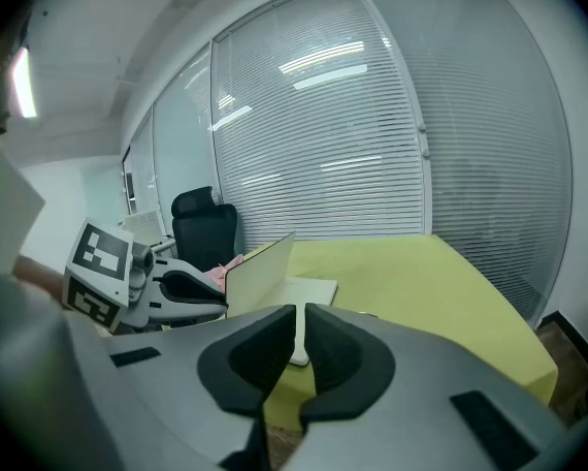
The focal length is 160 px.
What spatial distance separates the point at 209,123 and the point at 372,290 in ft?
3.973

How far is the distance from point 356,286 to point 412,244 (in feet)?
1.043

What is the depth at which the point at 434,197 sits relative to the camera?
1.556ft

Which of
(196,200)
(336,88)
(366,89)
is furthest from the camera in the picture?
(196,200)

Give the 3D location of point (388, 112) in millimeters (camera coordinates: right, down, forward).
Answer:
(367, -484, 444)

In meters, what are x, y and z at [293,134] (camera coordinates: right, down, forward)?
(-0.008, -0.461, 0.635)

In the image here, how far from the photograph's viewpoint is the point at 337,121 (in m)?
0.539

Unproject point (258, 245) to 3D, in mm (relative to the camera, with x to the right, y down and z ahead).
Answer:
(-208, 58, 904)

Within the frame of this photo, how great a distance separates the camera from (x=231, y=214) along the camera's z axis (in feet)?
2.847

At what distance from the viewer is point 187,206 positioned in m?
0.855

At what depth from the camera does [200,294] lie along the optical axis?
207mm

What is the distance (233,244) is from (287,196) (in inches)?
16.79

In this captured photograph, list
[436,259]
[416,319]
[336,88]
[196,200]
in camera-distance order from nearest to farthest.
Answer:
[416,319] < [436,259] < [336,88] < [196,200]

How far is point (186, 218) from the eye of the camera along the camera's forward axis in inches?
35.02

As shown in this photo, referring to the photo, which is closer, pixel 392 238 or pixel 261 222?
pixel 392 238

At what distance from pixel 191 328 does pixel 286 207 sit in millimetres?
716

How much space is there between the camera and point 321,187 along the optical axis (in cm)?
65.5

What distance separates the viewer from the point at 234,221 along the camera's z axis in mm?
872

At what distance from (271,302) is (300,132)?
677 mm

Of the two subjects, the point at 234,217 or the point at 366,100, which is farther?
the point at 234,217

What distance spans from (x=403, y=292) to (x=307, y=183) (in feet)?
1.852

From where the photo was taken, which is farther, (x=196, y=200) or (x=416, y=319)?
(x=196, y=200)

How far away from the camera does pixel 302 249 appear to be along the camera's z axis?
633mm
